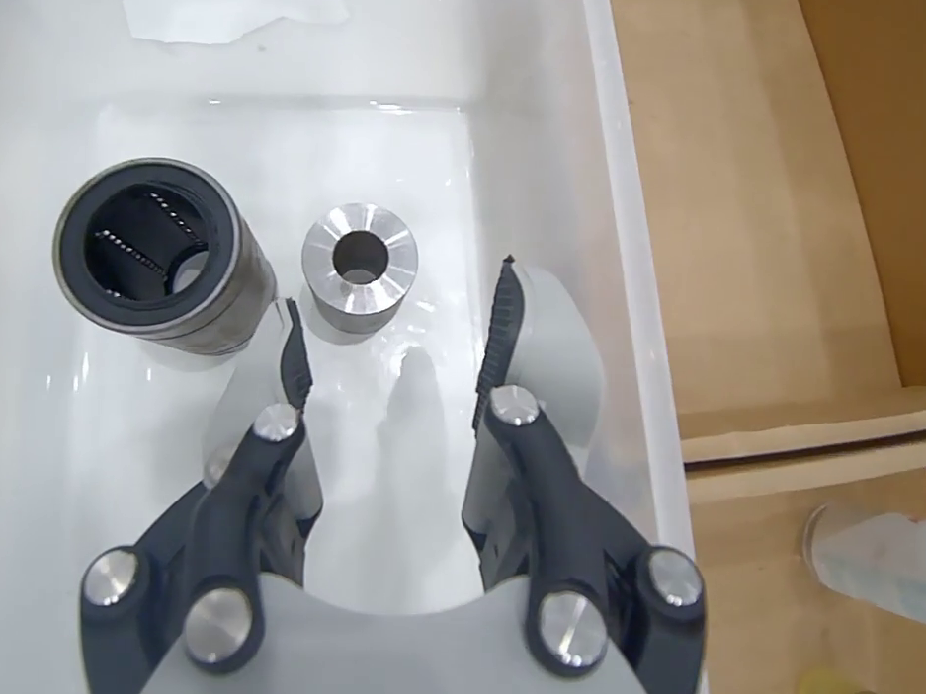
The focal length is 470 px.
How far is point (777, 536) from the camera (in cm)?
20.2
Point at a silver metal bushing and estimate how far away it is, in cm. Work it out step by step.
Position in the image: (360, 261)
Edges: (307, 236), (404, 294)
Span in the image = √((404 - 307)² + (294 - 236)²) = 113 px
True span ≈ 3.8 cm
Depth = focal length · true span / span in the image = 470 · 3.8 / 113 = 15.8 cm
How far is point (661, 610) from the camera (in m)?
0.06
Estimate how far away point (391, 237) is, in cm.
15.8
